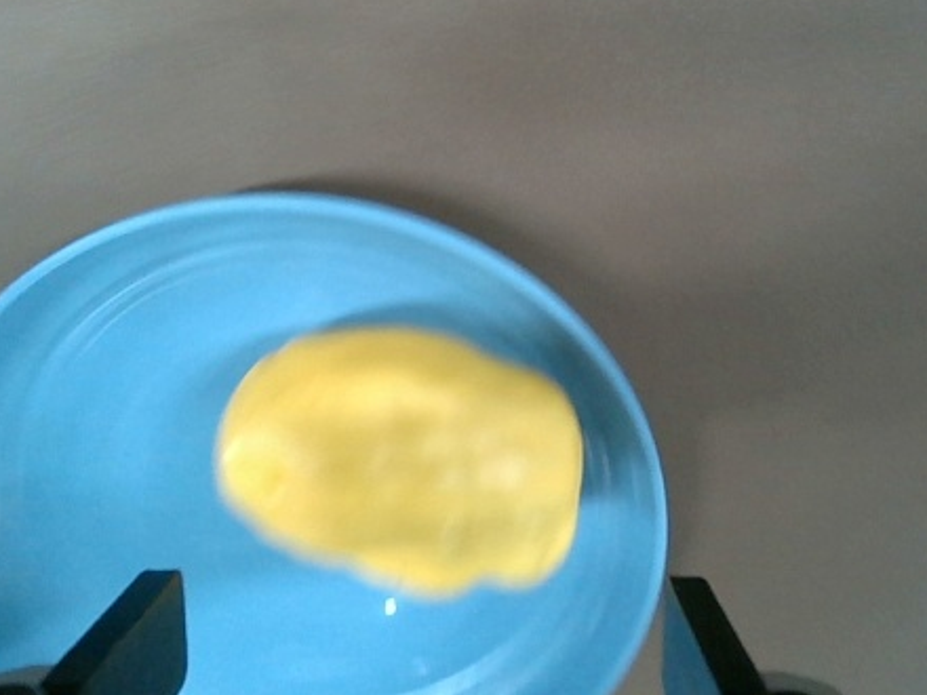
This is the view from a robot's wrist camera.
What distance is the plate from the camera at? Round it. Tell me briefly.

The plate sits about 9 inches away.

What would a ruler say the potato is, lengthwise? Round it. Tell me briefly.

Roughly 3 inches.

Confirm or deny: the potato is wider than 4 inches.

no

